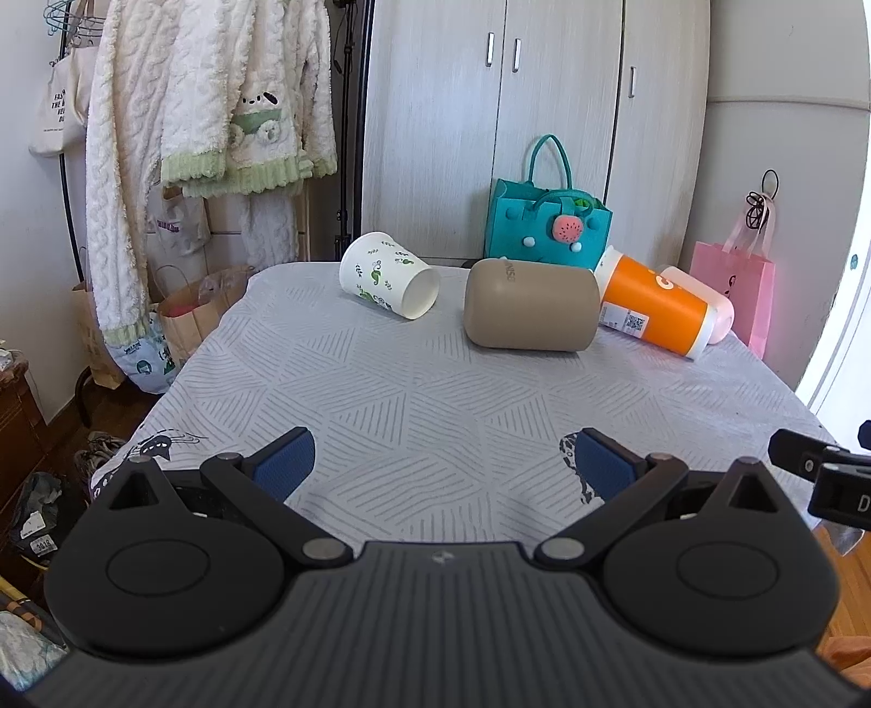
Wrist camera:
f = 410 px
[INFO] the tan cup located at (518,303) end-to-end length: 11.1 cm
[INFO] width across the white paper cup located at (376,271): 5.9 cm
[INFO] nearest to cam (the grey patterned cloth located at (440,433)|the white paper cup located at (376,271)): The grey patterned cloth
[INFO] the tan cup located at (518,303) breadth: 7.2 cm
